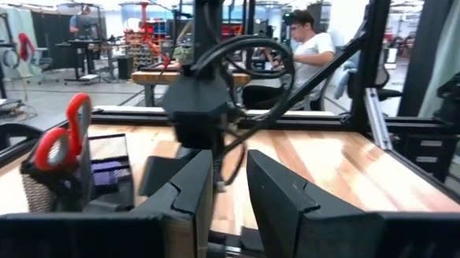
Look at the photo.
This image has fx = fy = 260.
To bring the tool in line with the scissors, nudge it left.
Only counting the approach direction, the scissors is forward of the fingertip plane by 4.5 inches.
